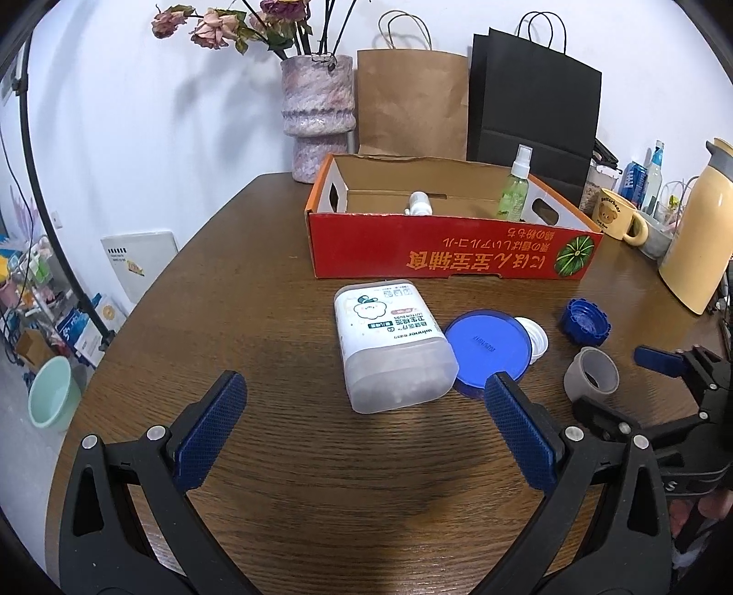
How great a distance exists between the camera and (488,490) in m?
0.121

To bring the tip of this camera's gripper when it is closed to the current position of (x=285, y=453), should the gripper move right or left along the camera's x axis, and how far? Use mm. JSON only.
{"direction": "left", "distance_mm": 46}

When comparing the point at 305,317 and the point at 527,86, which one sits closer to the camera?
the point at 305,317

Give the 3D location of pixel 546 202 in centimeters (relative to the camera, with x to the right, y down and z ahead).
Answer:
(26.4, -12.8, 33.2)

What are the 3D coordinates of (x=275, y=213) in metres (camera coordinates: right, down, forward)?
(-0.128, -0.111, 0.383)

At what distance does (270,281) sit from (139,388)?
6.33 inches

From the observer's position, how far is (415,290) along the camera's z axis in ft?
0.639

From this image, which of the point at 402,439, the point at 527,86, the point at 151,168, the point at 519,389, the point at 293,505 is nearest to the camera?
the point at 519,389

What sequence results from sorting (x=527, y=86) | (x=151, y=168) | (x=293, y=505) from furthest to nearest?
(x=151, y=168) > (x=527, y=86) > (x=293, y=505)

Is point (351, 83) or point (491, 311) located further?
point (351, 83)

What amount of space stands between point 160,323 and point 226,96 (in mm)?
518

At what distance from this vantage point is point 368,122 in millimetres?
451

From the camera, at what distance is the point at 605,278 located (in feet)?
0.927

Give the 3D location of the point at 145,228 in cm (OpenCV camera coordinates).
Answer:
(-67.9, -19.3, 66.5)

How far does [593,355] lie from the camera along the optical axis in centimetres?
16.6

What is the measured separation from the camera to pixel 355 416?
163 millimetres

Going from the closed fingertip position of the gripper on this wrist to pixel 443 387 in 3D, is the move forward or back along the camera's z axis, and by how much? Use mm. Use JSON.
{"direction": "forward", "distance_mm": 21}

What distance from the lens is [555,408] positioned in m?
0.158

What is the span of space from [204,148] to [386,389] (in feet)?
2.199

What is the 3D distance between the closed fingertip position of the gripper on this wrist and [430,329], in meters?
0.053

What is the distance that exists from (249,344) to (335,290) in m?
0.091

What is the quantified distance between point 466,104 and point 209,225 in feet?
1.560

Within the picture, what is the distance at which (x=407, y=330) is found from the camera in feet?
0.537

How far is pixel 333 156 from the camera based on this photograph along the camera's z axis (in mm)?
387

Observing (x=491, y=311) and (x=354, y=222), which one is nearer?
(x=491, y=311)

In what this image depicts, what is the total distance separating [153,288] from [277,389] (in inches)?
8.15

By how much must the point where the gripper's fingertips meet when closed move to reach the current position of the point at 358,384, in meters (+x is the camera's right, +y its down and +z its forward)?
(-0.003, 0.012, 0.006)
